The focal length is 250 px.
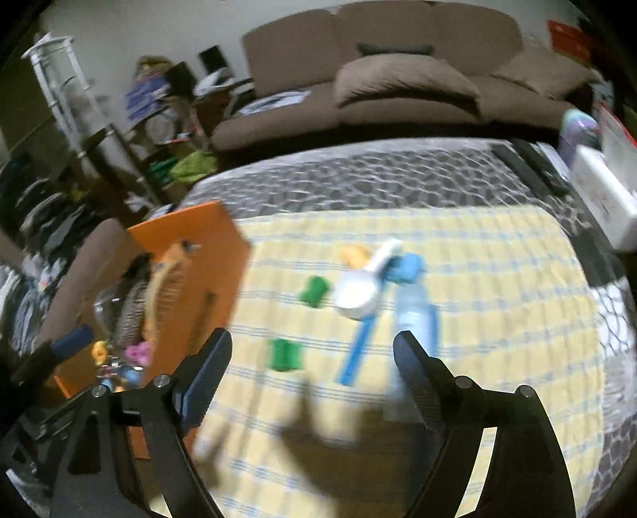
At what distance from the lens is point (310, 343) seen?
0.746 feet

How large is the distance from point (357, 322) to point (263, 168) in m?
0.402

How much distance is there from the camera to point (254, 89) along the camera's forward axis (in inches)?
46.63

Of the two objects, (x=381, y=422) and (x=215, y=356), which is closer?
(x=215, y=356)

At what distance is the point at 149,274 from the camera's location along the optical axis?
0.256 m

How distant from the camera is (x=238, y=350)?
240 millimetres

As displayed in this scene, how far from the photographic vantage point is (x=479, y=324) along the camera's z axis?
7.25 inches

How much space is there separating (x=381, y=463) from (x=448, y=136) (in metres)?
0.947

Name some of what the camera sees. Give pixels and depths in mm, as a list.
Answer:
- bottle (416, 314): 184 mm
- green roll (284, 355): 213 mm

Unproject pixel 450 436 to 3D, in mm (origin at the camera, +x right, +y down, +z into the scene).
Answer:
(38, 48, 48)

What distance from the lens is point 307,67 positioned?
1041 mm

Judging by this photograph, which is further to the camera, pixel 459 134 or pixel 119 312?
pixel 459 134

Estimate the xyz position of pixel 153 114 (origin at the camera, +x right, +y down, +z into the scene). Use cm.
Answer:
(-104.1, -97.6, 112.4)

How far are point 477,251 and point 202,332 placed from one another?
1.000 ft

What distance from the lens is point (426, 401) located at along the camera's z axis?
0.070 m

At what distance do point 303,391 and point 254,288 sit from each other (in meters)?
0.138

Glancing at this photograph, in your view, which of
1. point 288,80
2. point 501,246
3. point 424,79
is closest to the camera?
point 501,246

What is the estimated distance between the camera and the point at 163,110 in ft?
3.685
